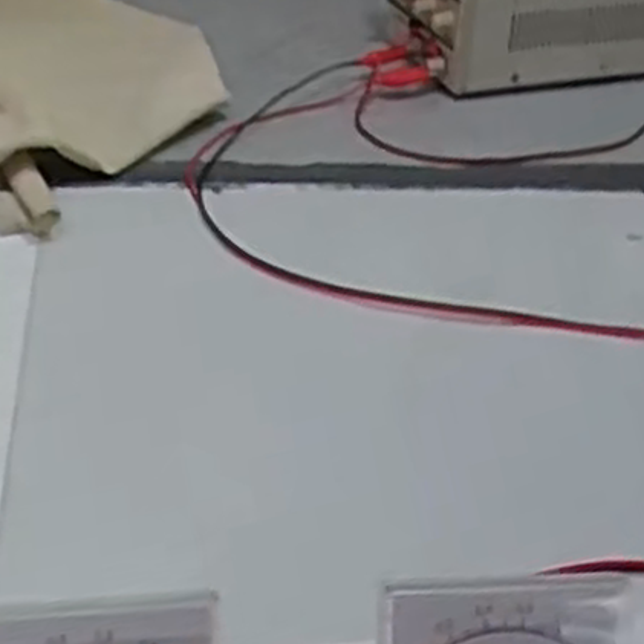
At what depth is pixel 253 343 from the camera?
0.59 meters

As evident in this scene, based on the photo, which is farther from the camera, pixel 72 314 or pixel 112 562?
pixel 72 314

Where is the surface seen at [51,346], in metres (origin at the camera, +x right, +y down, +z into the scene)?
(-0.137, 0.012, 0.599)

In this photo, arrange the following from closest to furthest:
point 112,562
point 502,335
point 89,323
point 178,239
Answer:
1. point 112,562
2. point 502,335
3. point 89,323
4. point 178,239

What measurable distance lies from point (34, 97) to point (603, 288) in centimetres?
39.4

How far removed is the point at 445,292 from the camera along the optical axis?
681 millimetres

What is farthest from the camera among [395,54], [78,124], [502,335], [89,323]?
[395,54]

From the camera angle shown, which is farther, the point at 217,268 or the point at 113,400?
the point at 217,268

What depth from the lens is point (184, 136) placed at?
800 millimetres

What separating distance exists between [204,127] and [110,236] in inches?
6.11

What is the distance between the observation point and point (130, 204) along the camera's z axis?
2.376ft

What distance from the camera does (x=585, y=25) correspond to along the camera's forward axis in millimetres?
924

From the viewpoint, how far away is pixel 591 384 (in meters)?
0.54

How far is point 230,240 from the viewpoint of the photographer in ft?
2.28

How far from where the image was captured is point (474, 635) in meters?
0.30

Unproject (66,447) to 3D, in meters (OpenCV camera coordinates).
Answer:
(-0.116, 0.056, 0.541)

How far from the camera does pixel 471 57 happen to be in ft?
2.93

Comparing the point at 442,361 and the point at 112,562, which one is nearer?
the point at 112,562

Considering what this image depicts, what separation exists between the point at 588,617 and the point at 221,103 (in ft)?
1.95

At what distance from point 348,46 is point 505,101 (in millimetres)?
149

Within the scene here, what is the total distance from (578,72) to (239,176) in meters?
0.34

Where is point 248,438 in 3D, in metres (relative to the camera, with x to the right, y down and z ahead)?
(-0.034, 0.054, 0.551)

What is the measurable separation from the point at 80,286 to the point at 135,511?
169 mm
